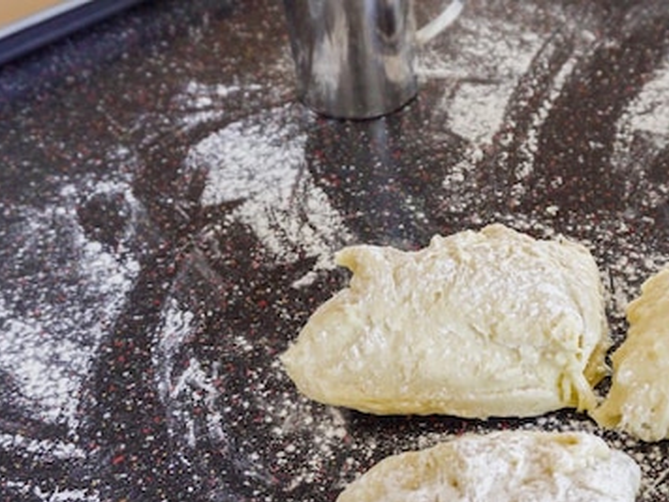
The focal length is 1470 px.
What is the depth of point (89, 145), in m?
0.86
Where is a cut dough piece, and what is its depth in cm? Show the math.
Location: (459, 328)
Edge pixels: (282, 358), (606, 316)
Apparent span = √((606 - 282)² + (358 - 316)²) = 327 px
True span ≈ 15.0 cm
Distance = focal length × true span / apparent span = 1470 × 15.0 / 327 = 67.4 cm
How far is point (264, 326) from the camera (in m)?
0.73
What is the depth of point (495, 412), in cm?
67.9
